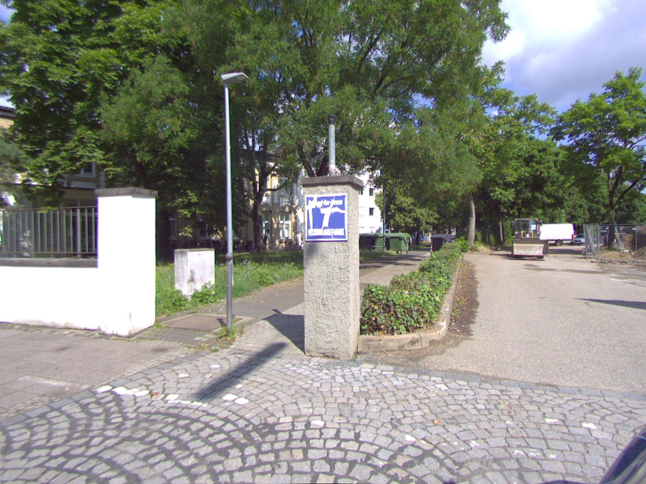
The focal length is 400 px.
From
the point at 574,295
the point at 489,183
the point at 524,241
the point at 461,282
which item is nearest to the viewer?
the point at 574,295

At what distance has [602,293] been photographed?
9088 millimetres

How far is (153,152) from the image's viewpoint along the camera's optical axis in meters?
14.6

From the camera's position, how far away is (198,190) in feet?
49.2

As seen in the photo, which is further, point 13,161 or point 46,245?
point 13,161

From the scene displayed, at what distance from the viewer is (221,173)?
568 inches

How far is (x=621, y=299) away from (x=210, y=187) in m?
12.1

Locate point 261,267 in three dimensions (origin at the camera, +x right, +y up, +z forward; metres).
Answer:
(-1.53, -0.59, 9.85)

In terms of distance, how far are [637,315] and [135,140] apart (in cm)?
1510

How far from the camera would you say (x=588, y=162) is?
3063 centimetres

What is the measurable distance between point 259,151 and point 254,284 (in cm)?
490

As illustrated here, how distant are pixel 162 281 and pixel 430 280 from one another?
18.8 ft

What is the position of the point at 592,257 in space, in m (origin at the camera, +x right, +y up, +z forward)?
(15.29, -0.88, 22.62)

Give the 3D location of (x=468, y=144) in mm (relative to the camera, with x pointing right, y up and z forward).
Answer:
(9788, 6303, 26729)

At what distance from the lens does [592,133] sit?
2895 centimetres

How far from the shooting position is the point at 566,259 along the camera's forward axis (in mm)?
21699

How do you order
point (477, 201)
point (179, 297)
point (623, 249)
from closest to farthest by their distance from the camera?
point (179, 297) → point (623, 249) → point (477, 201)

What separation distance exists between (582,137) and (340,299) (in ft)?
96.3

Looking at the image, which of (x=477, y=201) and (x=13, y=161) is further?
(x=477, y=201)

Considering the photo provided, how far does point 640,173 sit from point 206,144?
82.4 ft

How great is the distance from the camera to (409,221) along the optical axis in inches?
1757

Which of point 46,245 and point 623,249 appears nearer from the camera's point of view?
point 46,245

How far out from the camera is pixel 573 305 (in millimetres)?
7313
